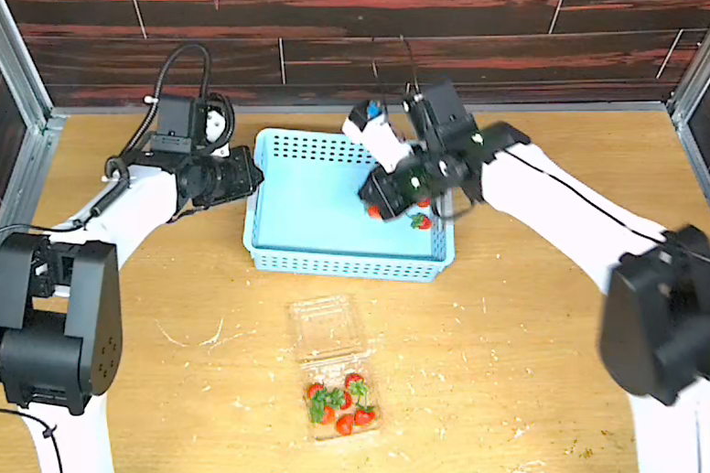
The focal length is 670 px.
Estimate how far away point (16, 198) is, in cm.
116.6
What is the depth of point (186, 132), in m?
0.79
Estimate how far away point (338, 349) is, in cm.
93.4
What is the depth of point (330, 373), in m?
0.90
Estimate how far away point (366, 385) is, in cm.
89.0
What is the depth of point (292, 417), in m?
0.88
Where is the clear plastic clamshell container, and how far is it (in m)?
(345, 399), 0.877 m
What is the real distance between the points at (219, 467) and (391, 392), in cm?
24.0
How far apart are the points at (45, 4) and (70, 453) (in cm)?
75.2
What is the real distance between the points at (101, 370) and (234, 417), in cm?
37.3
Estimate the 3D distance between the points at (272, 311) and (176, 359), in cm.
14.9
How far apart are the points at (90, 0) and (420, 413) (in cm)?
79.7
